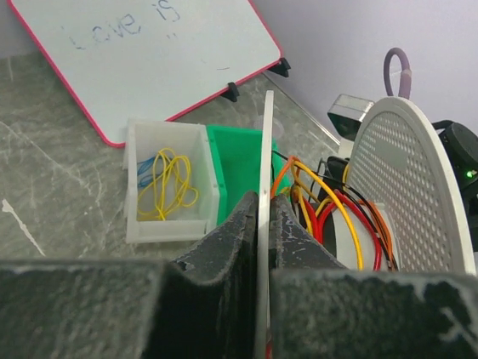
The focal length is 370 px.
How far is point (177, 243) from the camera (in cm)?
53.4
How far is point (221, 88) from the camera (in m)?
0.717
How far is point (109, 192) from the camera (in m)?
0.544
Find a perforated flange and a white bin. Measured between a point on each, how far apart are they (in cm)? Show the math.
Perforated flange: pixel (400, 169), depth ≈ 16.8 cm
White bin: pixel (152, 135), depth ≈ 57.4 cm
Offset in the image plane ≈ 26.0 cm
Depth offset = 57.4 - 16.8 = 40.6 cm
Total distance = √(offset in the image plane² + depth offset²) = √(26.0² + 40.6²) = 48.2 cm
